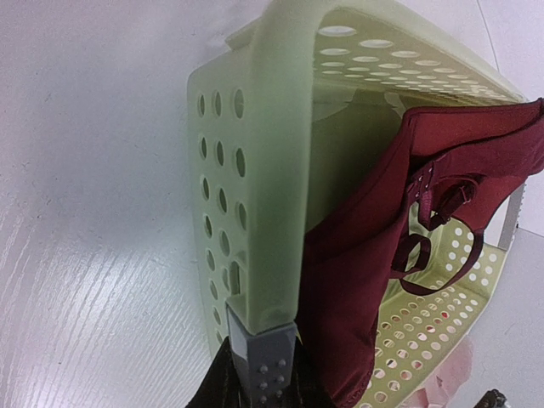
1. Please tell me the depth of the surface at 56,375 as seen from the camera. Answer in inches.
4.4 in.
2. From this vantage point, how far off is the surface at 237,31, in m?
0.118 m.
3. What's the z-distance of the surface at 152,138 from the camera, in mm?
114 mm.
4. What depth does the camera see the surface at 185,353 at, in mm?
151 mm.
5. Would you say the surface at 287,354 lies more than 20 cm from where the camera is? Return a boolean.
False
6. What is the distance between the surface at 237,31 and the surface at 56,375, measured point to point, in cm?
20.3 cm.
